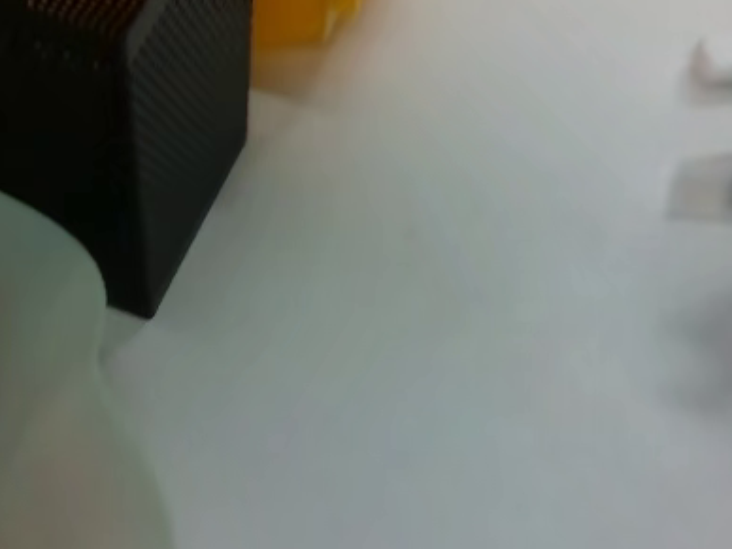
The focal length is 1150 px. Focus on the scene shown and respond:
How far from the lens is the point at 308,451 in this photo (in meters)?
0.293

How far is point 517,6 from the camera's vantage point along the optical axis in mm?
394

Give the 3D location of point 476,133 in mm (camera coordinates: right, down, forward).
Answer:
(34, -44, 360)

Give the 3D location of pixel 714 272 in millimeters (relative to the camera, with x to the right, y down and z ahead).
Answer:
(99, 0, 341)

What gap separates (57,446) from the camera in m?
0.235

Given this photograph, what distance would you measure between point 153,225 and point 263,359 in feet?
0.166

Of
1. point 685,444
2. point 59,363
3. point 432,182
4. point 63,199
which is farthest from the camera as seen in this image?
point 432,182

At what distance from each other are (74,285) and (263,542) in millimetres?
79

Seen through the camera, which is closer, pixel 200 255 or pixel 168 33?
pixel 168 33

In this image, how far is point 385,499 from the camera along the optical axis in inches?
11.37

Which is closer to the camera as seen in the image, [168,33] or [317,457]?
[168,33]

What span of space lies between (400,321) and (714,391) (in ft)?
0.278

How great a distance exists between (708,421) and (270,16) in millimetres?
164

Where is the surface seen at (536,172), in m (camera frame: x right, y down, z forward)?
(0.051, -0.031, 0.354)

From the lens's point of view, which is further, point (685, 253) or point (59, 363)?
point (685, 253)

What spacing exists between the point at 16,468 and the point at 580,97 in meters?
0.214

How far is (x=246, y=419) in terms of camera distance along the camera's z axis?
0.296 m

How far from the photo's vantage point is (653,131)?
36.8cm

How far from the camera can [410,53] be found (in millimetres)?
376

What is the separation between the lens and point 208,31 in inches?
10.52

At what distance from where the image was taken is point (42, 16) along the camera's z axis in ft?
0.721

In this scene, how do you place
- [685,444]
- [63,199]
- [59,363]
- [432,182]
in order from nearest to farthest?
[59,363] → [63,199] → [685,444] → [432,182]

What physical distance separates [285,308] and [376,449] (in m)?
0.048
